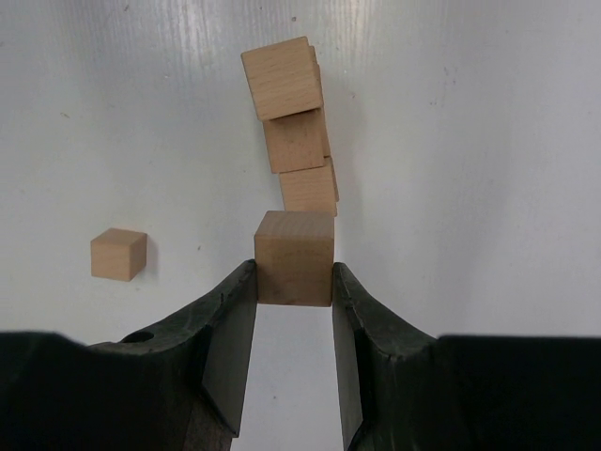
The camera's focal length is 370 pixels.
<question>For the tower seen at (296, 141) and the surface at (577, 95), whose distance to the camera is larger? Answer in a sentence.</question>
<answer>Depth comparison of the tower seen at (296, 141) and the surface at (577, 95): the farther is the surface at (577, 95).</answer>
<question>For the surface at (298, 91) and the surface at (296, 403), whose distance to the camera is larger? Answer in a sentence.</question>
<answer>Depth comparison of the surface at (298, 91) and the surface at (296, 403): the farther is the surface at (296, 403).</answer>
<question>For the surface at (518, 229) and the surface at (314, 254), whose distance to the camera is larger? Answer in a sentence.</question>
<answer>Depth comparison of the surface at (518, 229) and the surface at (314, 254): the farther is the surface at (518, 229).</answer>
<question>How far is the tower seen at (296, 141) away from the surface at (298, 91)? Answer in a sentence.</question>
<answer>In the real scene, the tower seen at (296, 141) and the surface at (298, 91) are separated by 1.6 inches, point to point.</answer>
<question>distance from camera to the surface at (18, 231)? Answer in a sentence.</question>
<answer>Relative to the camera, the surface at (18, 231) sits at a depth of 11.7 inches.</answer>
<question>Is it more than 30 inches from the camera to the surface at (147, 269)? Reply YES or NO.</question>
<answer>NO</answer>
